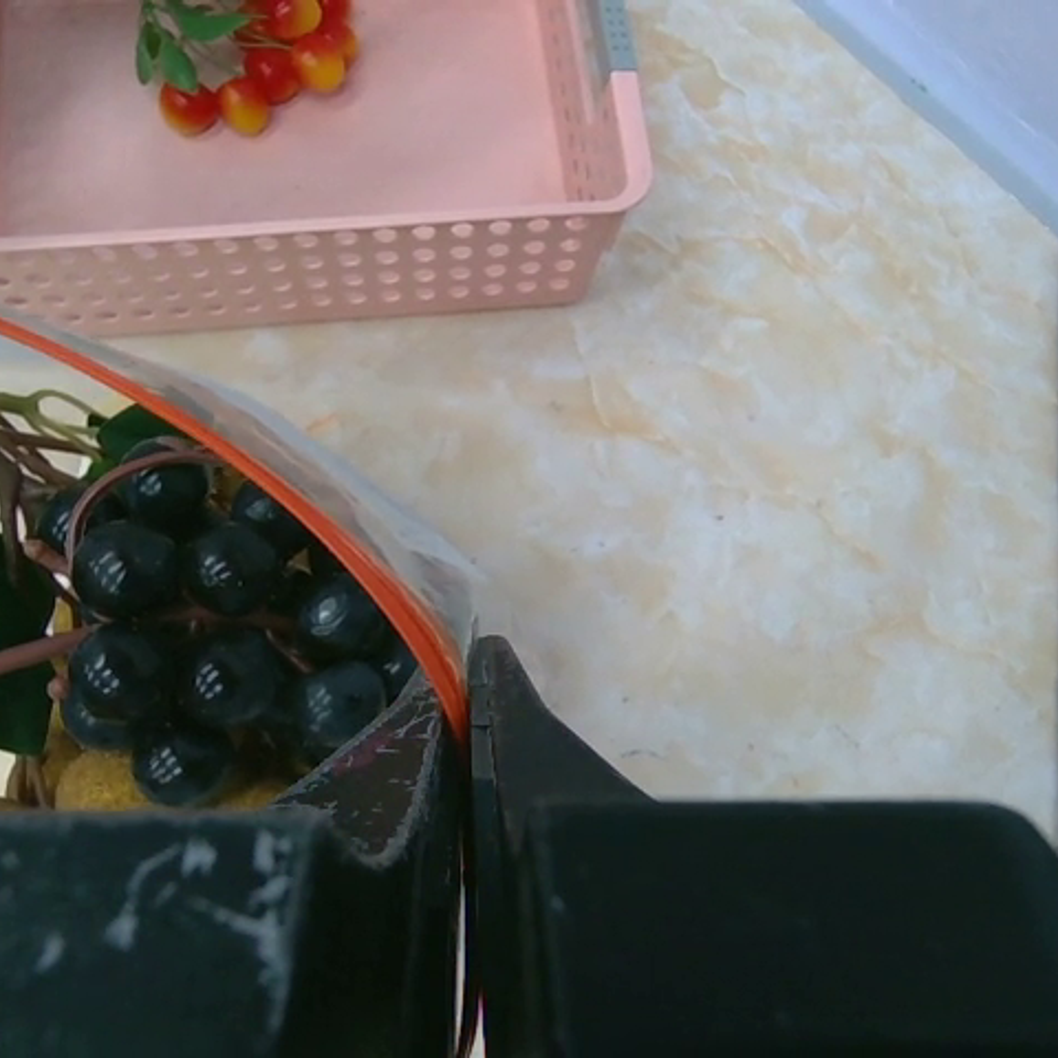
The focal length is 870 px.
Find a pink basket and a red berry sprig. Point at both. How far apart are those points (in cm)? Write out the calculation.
Pink basket: pixel (468, 177), depth ≈ 41.5 cm
Red berry sprig: pixel (267, 54), depth ≈ 39.8 cm
Offset across the image ≈ 10.6 cm
Depth offset = 41.5 - 39.8 = 1.7 cm
Straight-line distance = sqrt(offset across the image^2 + depth offset^2) = sqrt(10.6^2 + 1.7^2) = 10.7 cm
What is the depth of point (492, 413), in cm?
38.5
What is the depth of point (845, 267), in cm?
41.9
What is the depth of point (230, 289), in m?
0.35
